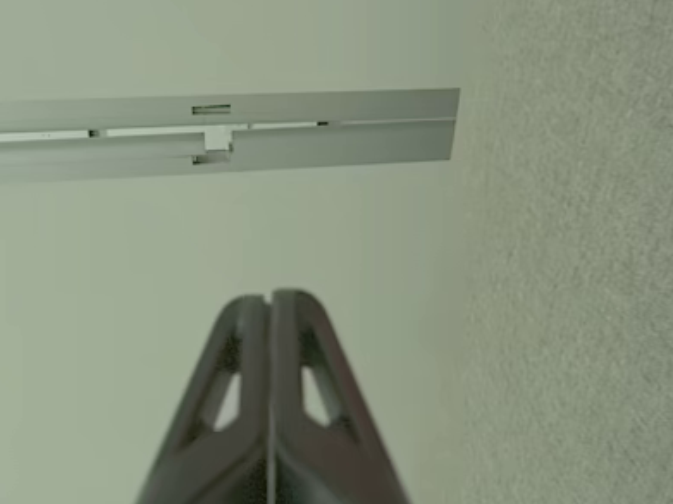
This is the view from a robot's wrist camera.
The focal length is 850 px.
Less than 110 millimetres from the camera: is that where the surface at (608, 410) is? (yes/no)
No

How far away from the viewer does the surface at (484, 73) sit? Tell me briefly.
389 millimetres, roughly.

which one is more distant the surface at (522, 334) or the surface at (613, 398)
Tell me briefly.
That's the surface at (522, 334).

